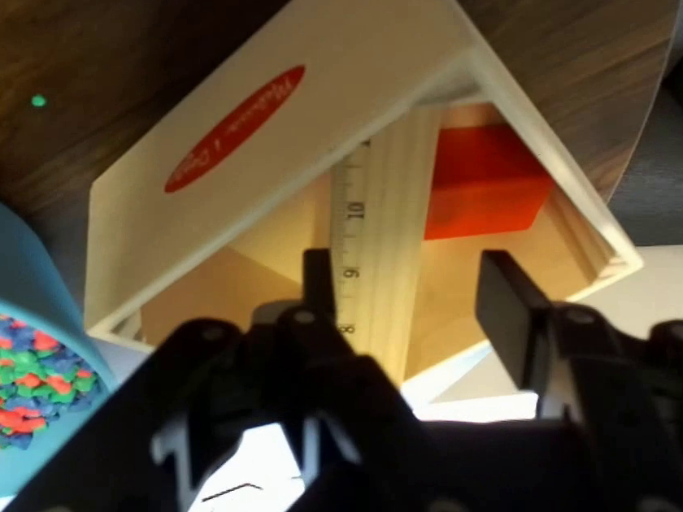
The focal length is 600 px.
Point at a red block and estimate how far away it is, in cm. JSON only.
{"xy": [487, 187], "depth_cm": 21.4}
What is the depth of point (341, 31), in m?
0.15
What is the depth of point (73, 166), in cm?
20.7
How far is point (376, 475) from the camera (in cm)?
7.4
